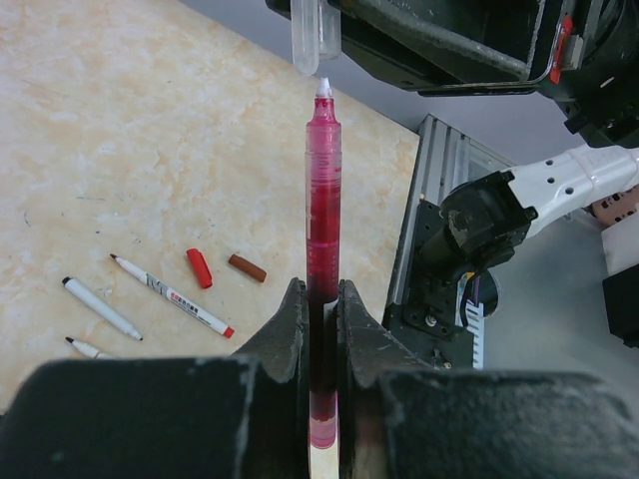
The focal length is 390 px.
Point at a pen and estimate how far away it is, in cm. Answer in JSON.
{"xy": [147, 278], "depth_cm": 35.8}
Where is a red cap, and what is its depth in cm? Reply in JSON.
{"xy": [198, 263], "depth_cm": 38.3}
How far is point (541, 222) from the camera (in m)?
0.385
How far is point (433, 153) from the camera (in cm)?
64.4
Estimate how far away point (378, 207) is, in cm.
53.4
